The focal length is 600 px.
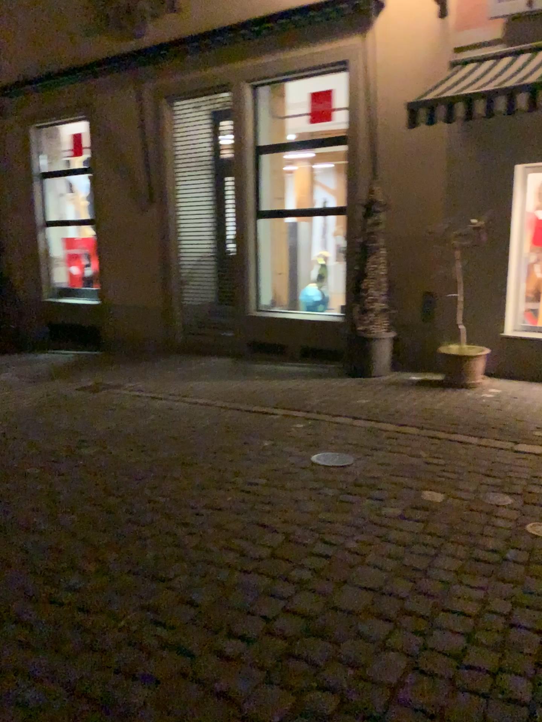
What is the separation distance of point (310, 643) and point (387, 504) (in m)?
1.36

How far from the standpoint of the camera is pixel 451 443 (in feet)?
14.7

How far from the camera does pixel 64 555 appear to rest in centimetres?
278

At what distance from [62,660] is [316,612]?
94 centimetres

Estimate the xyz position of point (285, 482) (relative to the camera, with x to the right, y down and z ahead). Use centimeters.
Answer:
(10, 81, 372)

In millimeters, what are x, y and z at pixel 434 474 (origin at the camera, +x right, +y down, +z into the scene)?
(1074, 787, 3879)

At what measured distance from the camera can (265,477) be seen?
12.5 feet

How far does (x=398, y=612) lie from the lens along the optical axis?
7.62ft

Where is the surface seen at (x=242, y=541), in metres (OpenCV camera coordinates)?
(-0.13, 0.92, 2.91)

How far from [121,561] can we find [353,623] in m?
1.10

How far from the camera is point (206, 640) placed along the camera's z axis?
214 centimetres

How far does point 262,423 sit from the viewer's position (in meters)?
4.91

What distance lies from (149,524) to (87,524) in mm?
324

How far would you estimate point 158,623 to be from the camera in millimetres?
2244

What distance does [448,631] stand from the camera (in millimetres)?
2205

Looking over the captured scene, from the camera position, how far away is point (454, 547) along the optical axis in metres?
2.89
